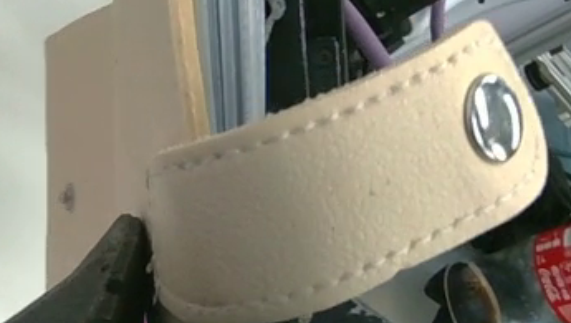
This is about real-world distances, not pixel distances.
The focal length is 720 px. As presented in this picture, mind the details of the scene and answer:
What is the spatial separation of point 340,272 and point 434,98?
0.026 m

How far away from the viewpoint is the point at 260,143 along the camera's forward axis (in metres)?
0.096

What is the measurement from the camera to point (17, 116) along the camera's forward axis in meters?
0.567

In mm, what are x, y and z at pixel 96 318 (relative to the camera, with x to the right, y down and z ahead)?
(-24, 19, 87)

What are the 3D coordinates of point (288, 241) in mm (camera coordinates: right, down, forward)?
(0, 10, 96)

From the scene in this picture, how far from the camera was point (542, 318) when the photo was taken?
0.794 m

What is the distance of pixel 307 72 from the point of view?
232 millimetres

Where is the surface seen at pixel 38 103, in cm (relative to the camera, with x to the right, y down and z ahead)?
(-20.9, -4.9, 58.6)

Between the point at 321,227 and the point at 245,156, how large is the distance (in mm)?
14

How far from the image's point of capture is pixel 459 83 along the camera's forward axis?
0.099 m

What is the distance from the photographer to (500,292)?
0.834 metres

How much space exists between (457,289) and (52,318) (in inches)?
31.62

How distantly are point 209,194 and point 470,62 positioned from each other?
4.0 cm

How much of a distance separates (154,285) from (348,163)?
0.140 ft

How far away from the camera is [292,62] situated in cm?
22.6

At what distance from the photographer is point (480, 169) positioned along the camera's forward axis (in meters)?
0.099

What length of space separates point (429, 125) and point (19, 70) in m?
0.549

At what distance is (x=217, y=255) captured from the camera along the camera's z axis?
0.324 feet
